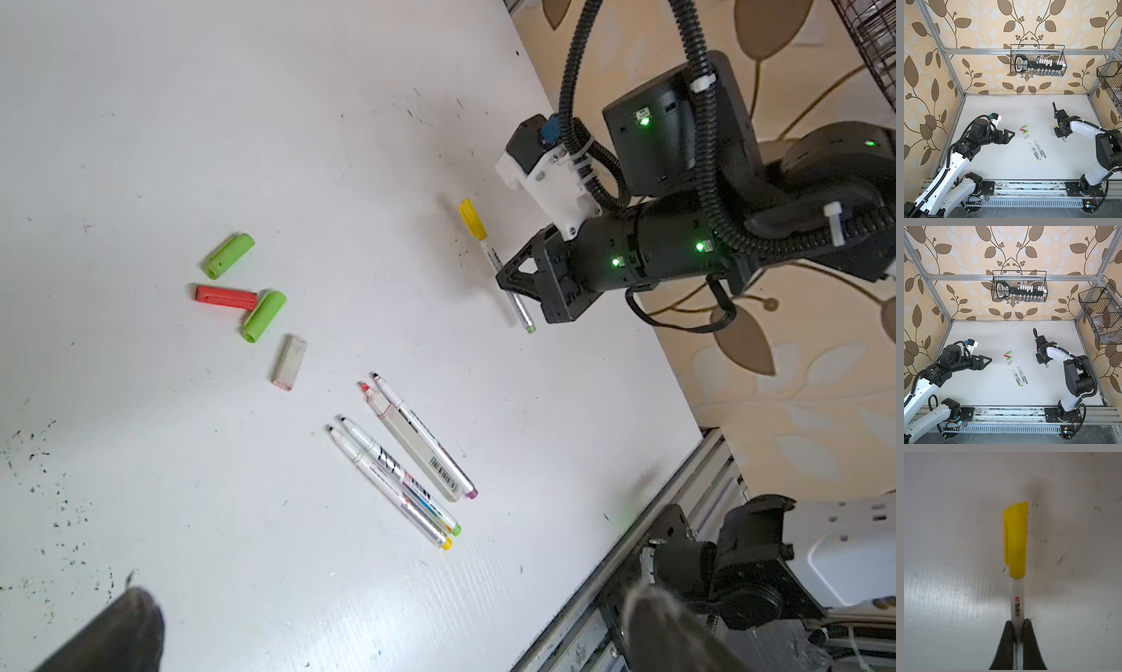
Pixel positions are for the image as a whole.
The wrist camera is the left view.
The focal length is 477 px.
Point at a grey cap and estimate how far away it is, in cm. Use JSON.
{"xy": [289, 361], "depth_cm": 34.1}
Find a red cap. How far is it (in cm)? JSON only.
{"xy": [224, 296], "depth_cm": 32.4}
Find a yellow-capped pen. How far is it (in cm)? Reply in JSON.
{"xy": [489, 254], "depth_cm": 50.7}
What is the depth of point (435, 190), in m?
0.497
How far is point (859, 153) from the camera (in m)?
0.254
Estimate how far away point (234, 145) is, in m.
0.376
